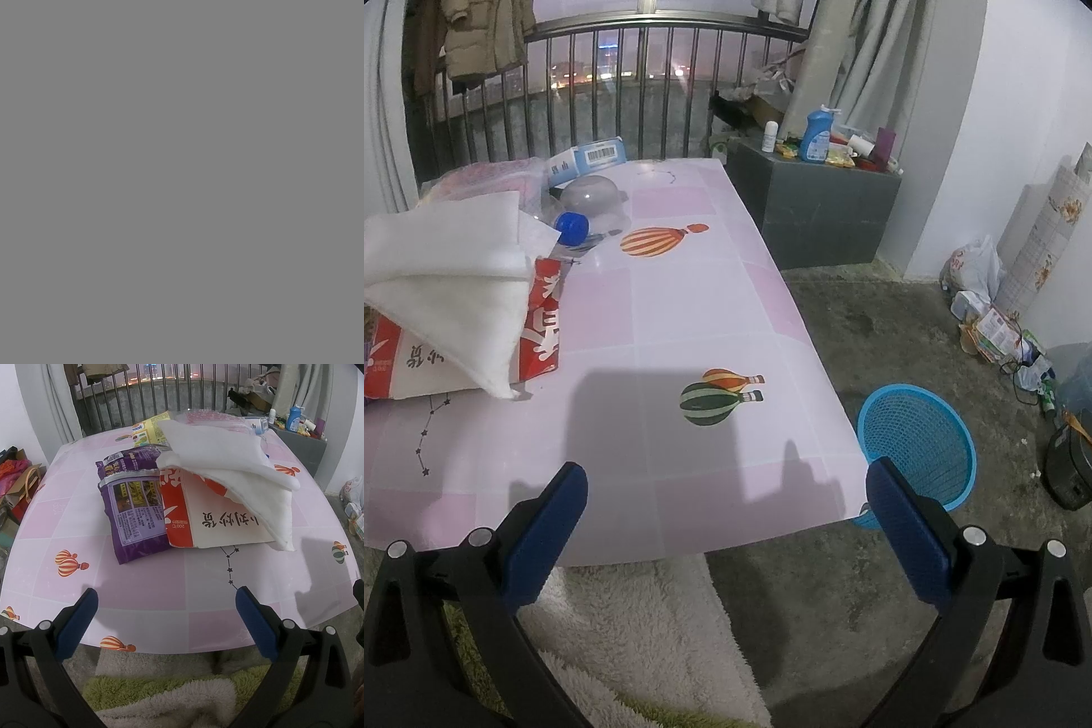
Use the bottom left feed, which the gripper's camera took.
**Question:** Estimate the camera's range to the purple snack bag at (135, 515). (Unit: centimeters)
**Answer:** about 17.2 centimeters

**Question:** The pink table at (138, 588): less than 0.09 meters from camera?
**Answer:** no

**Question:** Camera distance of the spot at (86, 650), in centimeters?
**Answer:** about 13.1 centimeters

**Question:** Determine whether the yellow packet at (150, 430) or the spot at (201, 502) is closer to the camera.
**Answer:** the spot at (201, 502)

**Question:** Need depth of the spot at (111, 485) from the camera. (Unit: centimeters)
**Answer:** about 17.3 centimeters

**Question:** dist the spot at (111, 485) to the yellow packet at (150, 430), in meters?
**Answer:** about 0.176 meters

